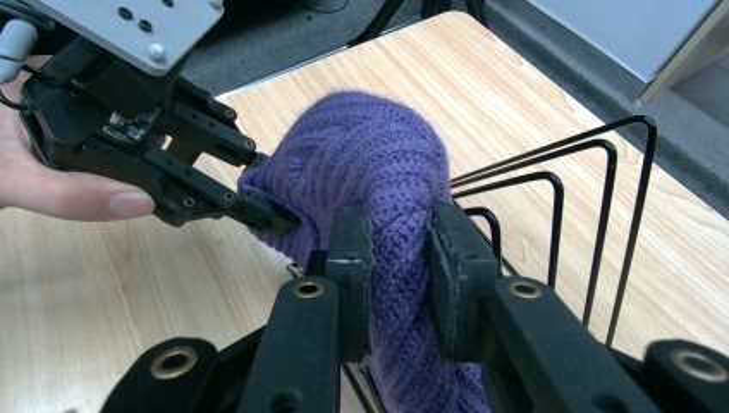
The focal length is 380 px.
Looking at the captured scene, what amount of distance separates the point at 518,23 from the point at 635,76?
486mm

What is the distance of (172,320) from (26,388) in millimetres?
101

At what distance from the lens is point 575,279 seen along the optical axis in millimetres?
306

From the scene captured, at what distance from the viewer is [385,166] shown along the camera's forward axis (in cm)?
11.3

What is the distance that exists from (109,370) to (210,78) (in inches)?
49.29

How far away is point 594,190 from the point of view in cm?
35.2

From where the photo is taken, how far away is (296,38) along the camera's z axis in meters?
1.439

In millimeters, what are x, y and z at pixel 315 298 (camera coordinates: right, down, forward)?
(-9, 16, 66)

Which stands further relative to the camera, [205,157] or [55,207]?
[205,157]

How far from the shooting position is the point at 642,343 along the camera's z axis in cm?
28.2

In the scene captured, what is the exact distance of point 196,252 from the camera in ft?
1.040

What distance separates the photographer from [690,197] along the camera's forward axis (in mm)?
350

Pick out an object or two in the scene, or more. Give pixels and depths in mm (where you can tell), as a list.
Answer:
- hat (379, 155)
- rack (609, 176): 157 mm

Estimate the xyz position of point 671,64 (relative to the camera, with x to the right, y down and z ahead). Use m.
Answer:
(0.925, -0.426, 1.116)

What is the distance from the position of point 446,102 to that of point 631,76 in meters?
1.162

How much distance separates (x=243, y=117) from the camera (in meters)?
0.397

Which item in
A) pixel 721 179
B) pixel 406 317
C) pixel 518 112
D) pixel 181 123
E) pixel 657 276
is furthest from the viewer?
pixel 721 179

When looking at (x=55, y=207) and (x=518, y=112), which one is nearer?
(x=55, y=207)
